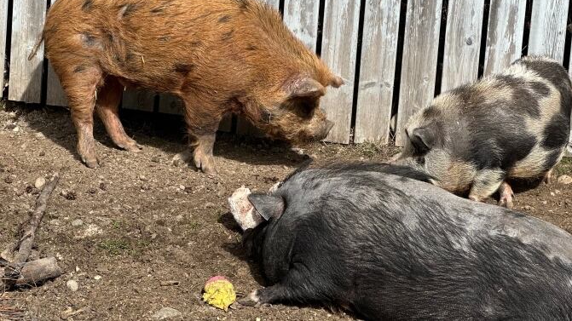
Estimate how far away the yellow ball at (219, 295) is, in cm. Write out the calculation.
Endpoints: (220, 275), (220, 309)
Physical span ≈ 16.8 cm
Span in the image = 309 - 275 = 34 px
Focal length ≈ 880 px
Depth = focal length · physical span / span in the image = 880 · 16.8 / 34 = 434.8 cm
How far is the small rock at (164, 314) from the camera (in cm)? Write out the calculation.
Endpoints: (151, 317), (180, 312)
Physical span ≈ 14.2 cm
Span in the image = √((180 - 151)² + (317 - 312)²) = 29 px
Depth = focal length · physical span / span in the image = 880 · 14.2 / 29 = 430.9 cm
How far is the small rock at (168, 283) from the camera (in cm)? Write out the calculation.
Endpoints: (159, 283), (179, 282)
Physical span ≈ 10.5 cm
Span in the image = √((179 - 159)² + (283 - 282)²) = 20 px
Depth = focal length · physical span / span in the image = 880 · 10.5 / 20 = 462.0 cm
